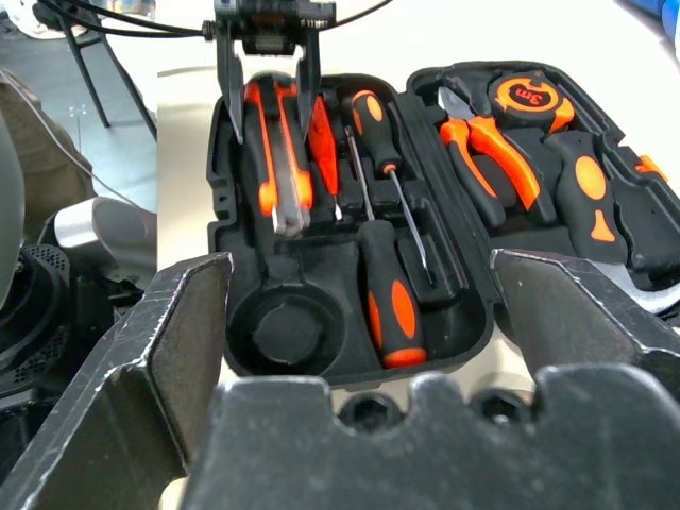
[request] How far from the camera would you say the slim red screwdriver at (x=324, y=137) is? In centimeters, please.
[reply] Approximately 28.8 centimeters.
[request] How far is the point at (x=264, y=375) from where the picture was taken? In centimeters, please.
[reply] It's 19.7 centimeters away.
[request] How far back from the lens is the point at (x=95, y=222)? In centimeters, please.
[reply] 39.3 centimeters from the camera.
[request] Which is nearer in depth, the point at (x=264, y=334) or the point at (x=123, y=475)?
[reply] The point at (x=123, y=475) is in front.
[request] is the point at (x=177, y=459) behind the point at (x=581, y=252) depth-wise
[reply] Nope.
